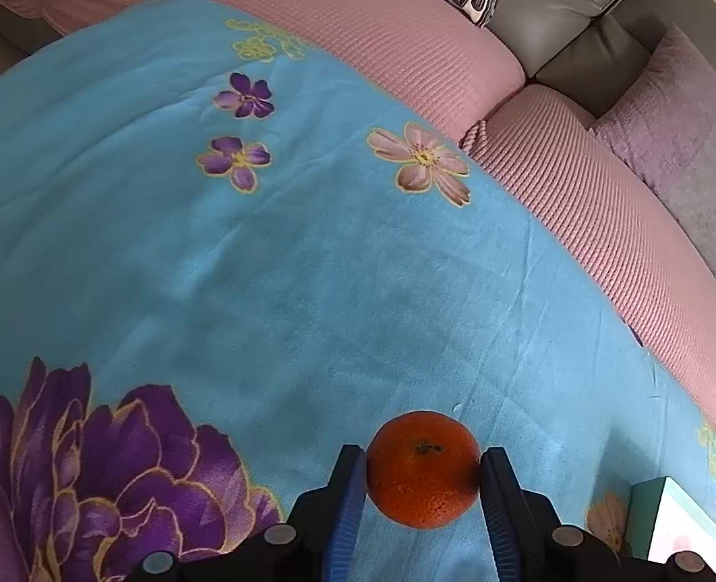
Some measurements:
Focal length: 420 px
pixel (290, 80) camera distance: 10.9in
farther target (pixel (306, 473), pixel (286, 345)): pixel (286, 345)
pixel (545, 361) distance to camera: 10.0in
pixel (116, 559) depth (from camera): 4.3in
